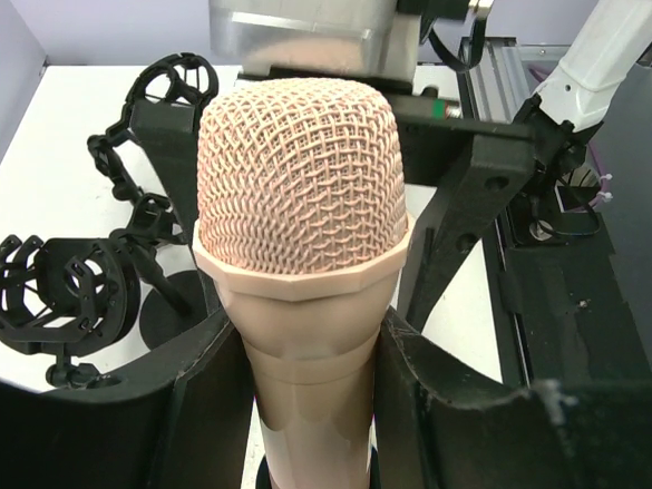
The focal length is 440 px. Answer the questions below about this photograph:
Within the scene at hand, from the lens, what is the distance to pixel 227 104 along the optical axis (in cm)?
8.3

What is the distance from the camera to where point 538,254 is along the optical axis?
0.561m

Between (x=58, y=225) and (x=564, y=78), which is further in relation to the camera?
(x=58, y=225)

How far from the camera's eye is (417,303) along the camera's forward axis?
195 mm

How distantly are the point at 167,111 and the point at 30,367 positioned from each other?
502 millimetres

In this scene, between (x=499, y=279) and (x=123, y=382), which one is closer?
(x=123, y=382)

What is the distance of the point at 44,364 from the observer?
20.04 inches

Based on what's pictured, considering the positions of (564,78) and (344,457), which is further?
(564,78)

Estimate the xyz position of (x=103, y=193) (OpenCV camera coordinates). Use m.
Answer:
(-0.319, -0.073, 0.627)

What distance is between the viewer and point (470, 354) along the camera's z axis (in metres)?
0.503

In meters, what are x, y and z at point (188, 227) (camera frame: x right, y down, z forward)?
(-0.058, -0.007, 0.185)

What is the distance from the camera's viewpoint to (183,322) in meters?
0.512

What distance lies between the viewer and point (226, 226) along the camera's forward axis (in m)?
0.086

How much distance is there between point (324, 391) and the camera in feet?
0.349

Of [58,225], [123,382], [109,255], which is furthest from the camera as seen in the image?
[58,225]

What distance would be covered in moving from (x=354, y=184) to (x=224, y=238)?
2.8 centimetres

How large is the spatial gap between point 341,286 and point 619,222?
63.6 centimetres

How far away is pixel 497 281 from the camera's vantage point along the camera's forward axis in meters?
0.550

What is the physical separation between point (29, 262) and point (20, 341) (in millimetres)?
71

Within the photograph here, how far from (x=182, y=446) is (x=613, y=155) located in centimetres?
74.4

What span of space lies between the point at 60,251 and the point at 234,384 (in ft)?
1.014

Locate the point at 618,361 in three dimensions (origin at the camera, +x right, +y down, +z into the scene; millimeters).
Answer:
(335, 134, 492)

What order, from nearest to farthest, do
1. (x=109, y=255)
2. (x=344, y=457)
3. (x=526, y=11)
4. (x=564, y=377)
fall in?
(x=344, y=457) < (x=109, y=255) < (x=564, y=377) < (x=526, y=11)
